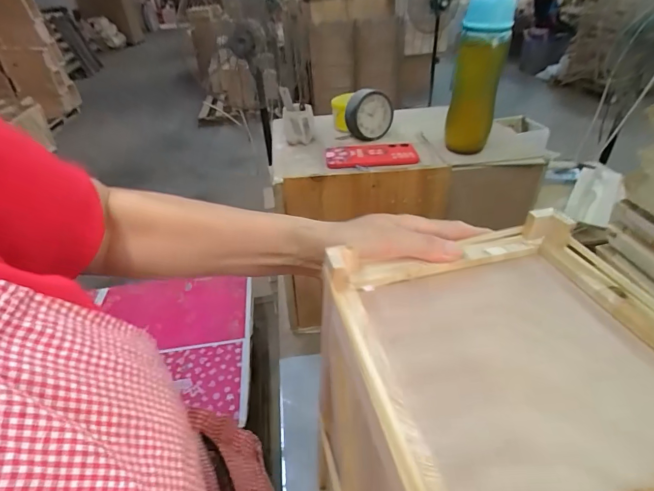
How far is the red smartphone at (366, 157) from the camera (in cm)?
67.4
